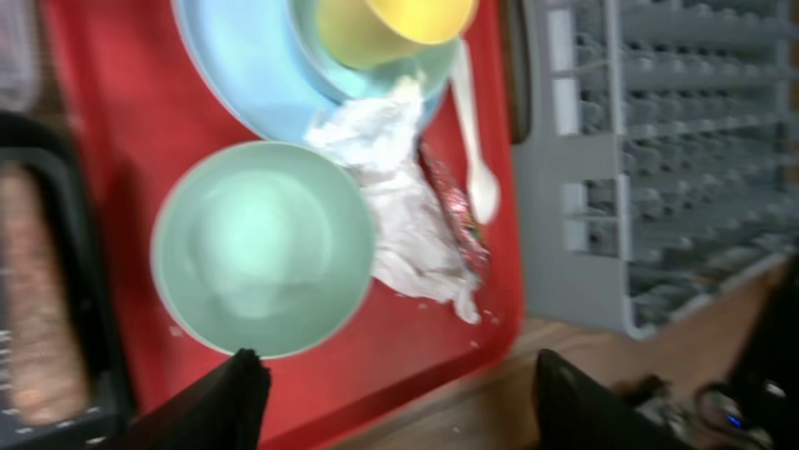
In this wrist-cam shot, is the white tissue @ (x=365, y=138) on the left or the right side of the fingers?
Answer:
Left
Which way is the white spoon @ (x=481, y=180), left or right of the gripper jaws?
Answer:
Right
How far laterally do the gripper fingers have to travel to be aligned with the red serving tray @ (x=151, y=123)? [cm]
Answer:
13.9 cm left
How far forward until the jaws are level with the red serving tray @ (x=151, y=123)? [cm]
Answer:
About 15.7 cm
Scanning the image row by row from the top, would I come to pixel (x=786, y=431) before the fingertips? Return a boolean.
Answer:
False
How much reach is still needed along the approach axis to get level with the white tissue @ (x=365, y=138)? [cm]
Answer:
About 18.3 cm
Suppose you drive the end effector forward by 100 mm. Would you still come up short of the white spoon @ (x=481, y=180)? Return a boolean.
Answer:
True
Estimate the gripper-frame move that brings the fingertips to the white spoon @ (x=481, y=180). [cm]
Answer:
6.9 cm right, 4.5 cm down, 25.5 cm forward
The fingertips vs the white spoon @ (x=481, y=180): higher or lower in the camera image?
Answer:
Lower
